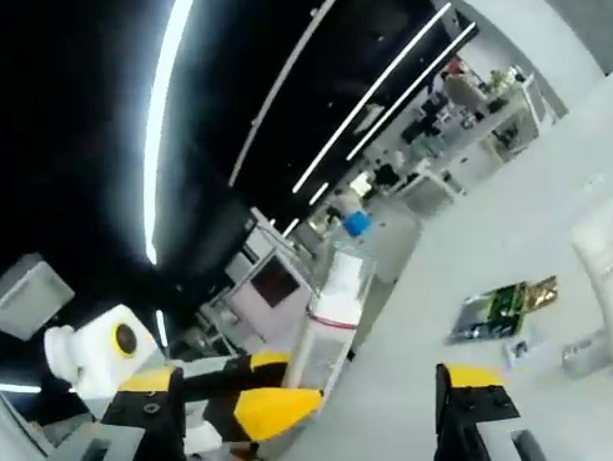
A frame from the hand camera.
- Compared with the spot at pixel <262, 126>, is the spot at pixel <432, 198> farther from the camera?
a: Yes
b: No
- b
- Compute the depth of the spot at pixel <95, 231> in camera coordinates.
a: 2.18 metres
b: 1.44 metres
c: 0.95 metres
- a
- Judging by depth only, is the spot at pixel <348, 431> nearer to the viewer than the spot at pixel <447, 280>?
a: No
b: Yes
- b
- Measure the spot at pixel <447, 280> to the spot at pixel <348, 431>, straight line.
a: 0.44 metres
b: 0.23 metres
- a
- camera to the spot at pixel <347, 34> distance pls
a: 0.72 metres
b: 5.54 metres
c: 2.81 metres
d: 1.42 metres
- c
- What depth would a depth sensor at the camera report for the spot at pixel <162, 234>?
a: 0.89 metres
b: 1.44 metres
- a
